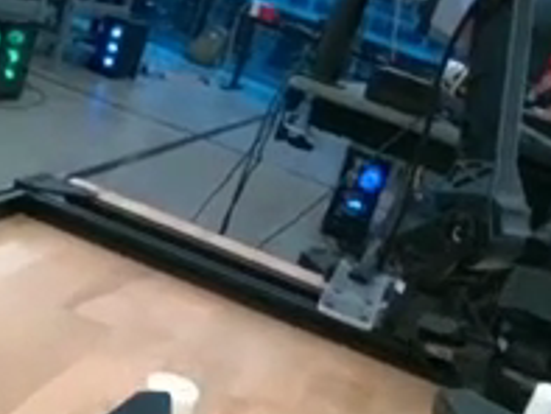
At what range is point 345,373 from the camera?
72.0 centimetres

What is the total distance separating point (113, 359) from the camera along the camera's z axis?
59.5 cm

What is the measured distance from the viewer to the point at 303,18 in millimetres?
5638

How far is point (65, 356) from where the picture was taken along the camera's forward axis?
0.58 metres

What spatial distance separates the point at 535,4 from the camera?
75.9cm

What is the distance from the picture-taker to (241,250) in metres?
0.89

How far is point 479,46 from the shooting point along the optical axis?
754mm

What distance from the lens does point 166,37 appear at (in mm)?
5861

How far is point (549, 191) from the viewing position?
737 millimetres
